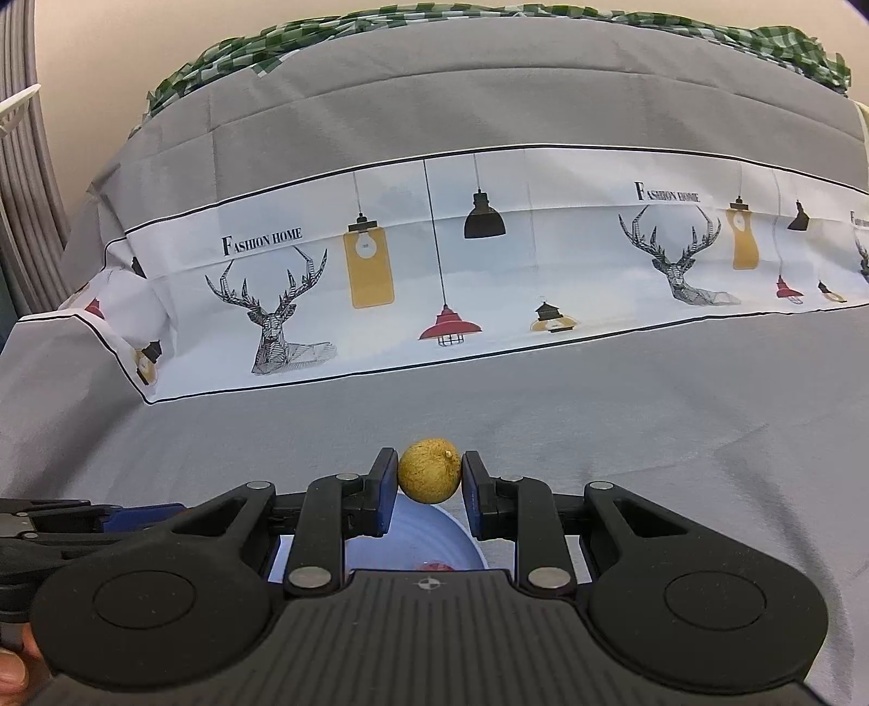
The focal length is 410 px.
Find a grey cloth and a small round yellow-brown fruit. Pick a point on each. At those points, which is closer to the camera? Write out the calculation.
Grey cloth: at (652, 435), depth ≈ 34.3 cm
Small round yellow-brown fruit: at (429, 470), depth ≈ 12.9 cm
Comparison: 12.9 < 34.3
Answer: small round yellow-brown fruit
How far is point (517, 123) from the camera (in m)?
0.482
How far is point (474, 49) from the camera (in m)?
0.446
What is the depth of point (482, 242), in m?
0.545
